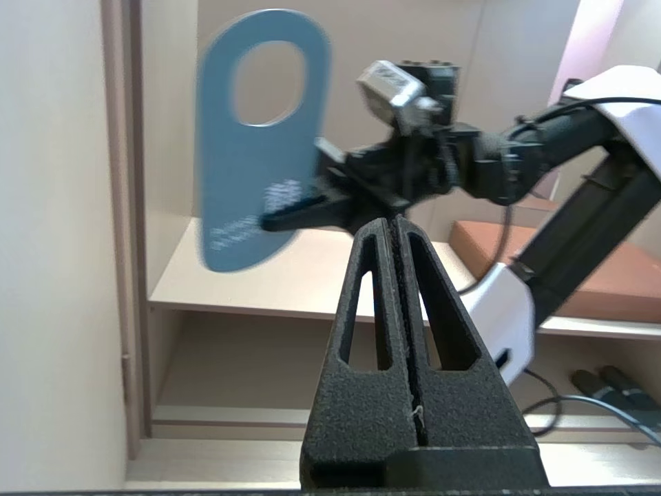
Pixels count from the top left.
* **sensor-to-spot at pixel column 467, row 45 distance:** 1152 mm.
* **true distance the pale shelf located at column 294, row 285 to the floor located at column 218, row 468:** 458 mm.
* **dist the spot at pixel column 140, row 475 to the spot at pixel column 642, row 141:** 1131 mm.
* **depth reading for the floor located at column 218, row 468:** 1049 mm.
* **the spot at pixel column 194, row 346 to the spot at pixel column 142, row 76 dist:** 798 mm.
